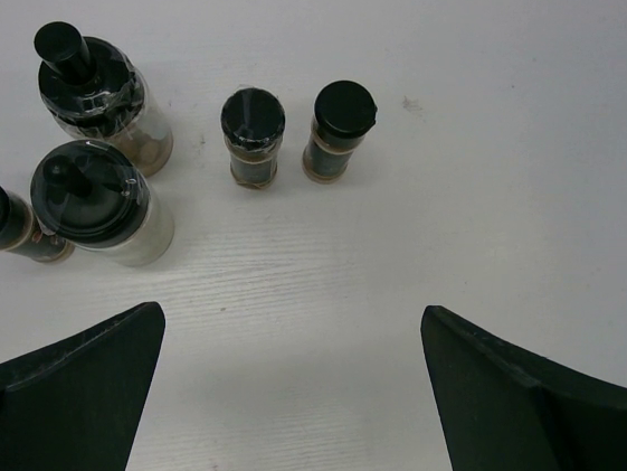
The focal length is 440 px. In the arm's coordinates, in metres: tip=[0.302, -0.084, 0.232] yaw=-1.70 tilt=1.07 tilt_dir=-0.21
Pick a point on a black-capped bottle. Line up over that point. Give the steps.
Black-capped bottle: pixel (91, 195)
Where the gripper would land: (265, 330)
Error right in the picture ≈ -0.106 m
Error up in the picture ≈ 0.073 m
Picture right, in the arm's axes = (cos(yaw), sin(yaw)) = (cos(-1.70), sin(-1.70)) = (-0.129, -0.992)
Picture up, in the arm's axes = (-sin(yaw), cos(yaw)) = (0.992, -0.129)
Move = error right * picture right + error up * picture up = -0.106 * (-0.129, -0.992) + 0.073 * (0.992, -0.129) = (0.086, 0.096) m
Target = tip + move = (0.302, -0.084) + (0.086, 0.096) = (0.388, 0.012) m
Length of the move = sqrt(0.086^2 + 0.096^2) = 0.129 m
Already lined up (within 0.02 m)? 0.129 >= 0.02, so no
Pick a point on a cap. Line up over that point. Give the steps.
Cap: pixel (347, 107)
Where the gripper would land: (265, 330)
Error right in the picture ≈ 0.045 m
Error up in the picture ≈ 0.140 m
Picture right, in the arm's axes = (cos(yaw), sin(yaw)) = (cos(-1.70), sin(-1.70)) = (-0.129, -0.992)
Picture up, in the arm's axes = (-sin(yaw), cos(yaw)) = (0.992, -0.129)
Move = error right * picture right + error up * picture up = 0.045 * (-0.129, -0.992) + 0.140 * (0.992, -0.129) = (0.133, -0.063) m
Target = tip + move = (0.302, -0.084) + (0.133, -0.063) = (0.435, -0.147) m
Length of the move = sqrt(0.133^2 + (-0.063)^2) = 0.147 m
Already lined up (within 0.02 m)? 0.147 >= 0.02, so no
